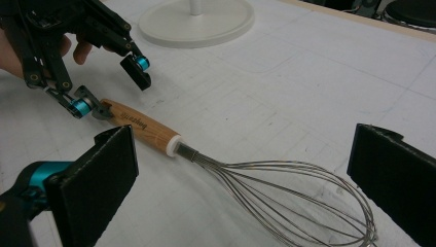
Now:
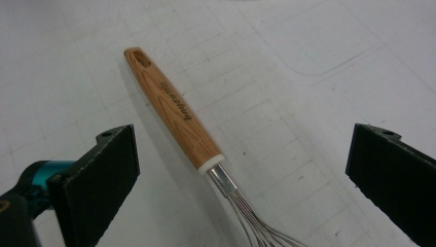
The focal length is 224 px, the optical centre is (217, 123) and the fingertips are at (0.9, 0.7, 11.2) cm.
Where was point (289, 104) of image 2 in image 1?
[251, 88]
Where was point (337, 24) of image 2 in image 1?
[273, 46]
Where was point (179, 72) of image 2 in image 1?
[173, 86]
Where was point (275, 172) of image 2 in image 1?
[251, 124]
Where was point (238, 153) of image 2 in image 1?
[222, 120]
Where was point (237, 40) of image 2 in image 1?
[208, 65]
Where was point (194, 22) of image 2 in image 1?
[179, 61]
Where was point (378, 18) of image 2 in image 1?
[298, 38]
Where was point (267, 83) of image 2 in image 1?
[234, 81]
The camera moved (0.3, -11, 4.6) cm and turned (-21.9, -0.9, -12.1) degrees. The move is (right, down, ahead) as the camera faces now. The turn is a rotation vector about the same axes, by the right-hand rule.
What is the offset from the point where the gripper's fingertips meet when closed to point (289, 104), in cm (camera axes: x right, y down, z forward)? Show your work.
Same point in image 1: (251, 88)
Lens distortion: small
With the camera's turn undone = (251, 88) rotated by (21.9, 0.9, 12.1) degrees = (277, 0)
Disparity in y = 0 - 104 = -104 px
Pixels from centre = 0 - 123 = -123 px
Depth = (focal length * move down - pixels from centre * move ahead) / disparity = (224 * (-11) - (-123) * 4.6) / (-104) = (-2464 - (-565.8)) / (-104) = -1898.2 / (-104) = 18.3 cm
Right of the camera = (x - centre x) * depth / focal length = (289 - 217) * 18.3 / 224 = 5.9 cm
Down from the camera = (y - centre y) * depth / focal length = (104 - 123) * 18.3 / 224 = -1.6 cm
From the fingertips = (right, down, depth) - fingertips = (5.9, -1.6, 18.3) - (0.9, 0.7, 11.2) = (5.0, -2.3, 7.1) cm
Would the fingertips close on that exact spot? no
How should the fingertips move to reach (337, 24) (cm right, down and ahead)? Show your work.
Same point in image 1: (273, 46)
Lens distortion: small
With the camera's turn undone = (273, 46) rotated by (21.9, 0.9, 12.1) degrees = (319, -52)
Disparity in y = -52 - 24 = -76 px
Pixels from centre = -52 - 123 = -175 px
Depth = (focal length * move down - pixels from centre * move ahead) / disparity = (224 * (-11) - (-175) * 4.6) / (-76) = (-2464 - (-805)) / (-76) = -1659 / (-76) = 21.8 cm
Right of the camera = (x - centre x) * depth / focal length = (337 - 217) * 21.8 / 224 = 11.7 cm
Down from the camera = (y - centre y) * depth / focal length = (24 - 123) * 21.8 / 224 = -9.6 cm
From the fingertips = (right, down, depth) - fingertips = (11.7, -9.6, 21.8) - (0.9, 0.7, 11.2) = (10.8, -10.3, 10.6) cm
Would the fingertips close on that exact spot? no
